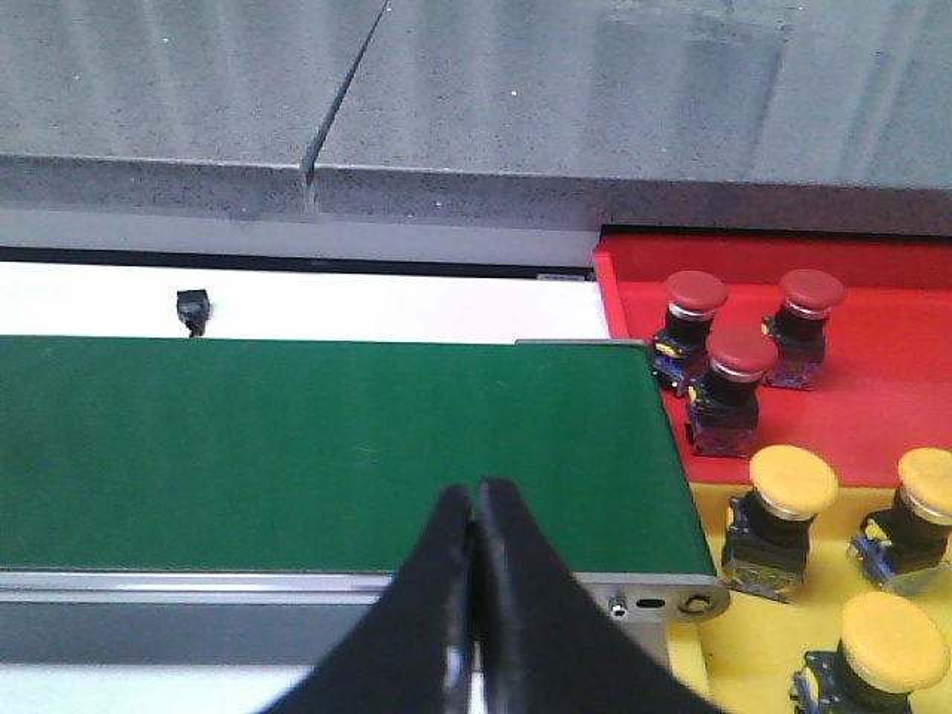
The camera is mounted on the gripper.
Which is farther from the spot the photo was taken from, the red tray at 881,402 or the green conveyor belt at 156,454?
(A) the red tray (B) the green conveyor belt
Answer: A
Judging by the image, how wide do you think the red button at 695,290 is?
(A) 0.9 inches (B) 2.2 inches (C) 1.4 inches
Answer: C
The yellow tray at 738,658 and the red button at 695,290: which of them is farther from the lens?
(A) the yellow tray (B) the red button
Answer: B
